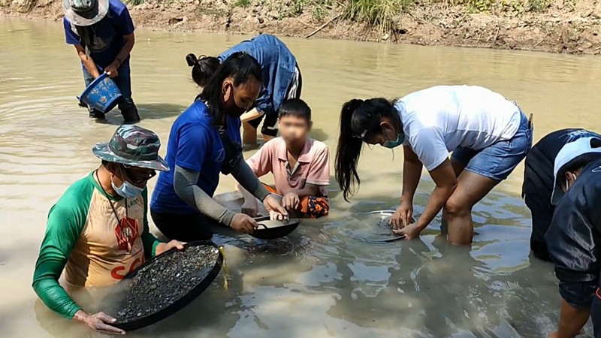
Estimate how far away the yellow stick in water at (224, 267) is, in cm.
305.8
